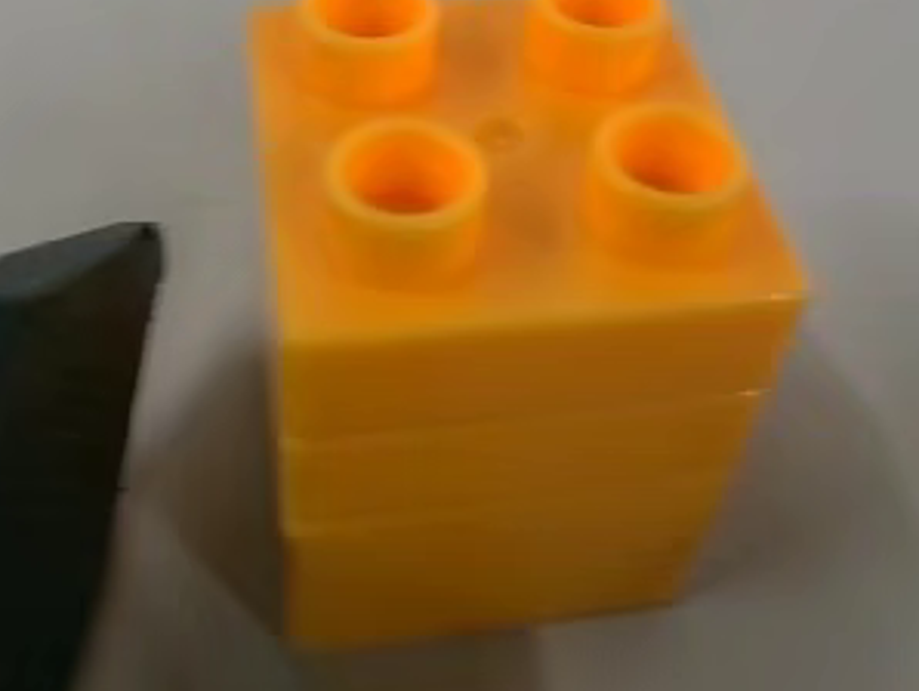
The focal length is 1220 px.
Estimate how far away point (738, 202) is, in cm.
7.9
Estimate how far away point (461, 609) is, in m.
0.10
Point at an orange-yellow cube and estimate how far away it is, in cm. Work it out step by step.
Position in the image: (519, 316)
Edges: (274, 312), (801, 279)
Span in pixels = sqrt((801 - 274)**2 + (312 - 279)**2) = 528 px
Real span ~ 3.4 cm
Depth = focal length * real span / span in pixels = 1220 * 3.4 / 528 = 7.9 cm
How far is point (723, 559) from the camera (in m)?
0.10
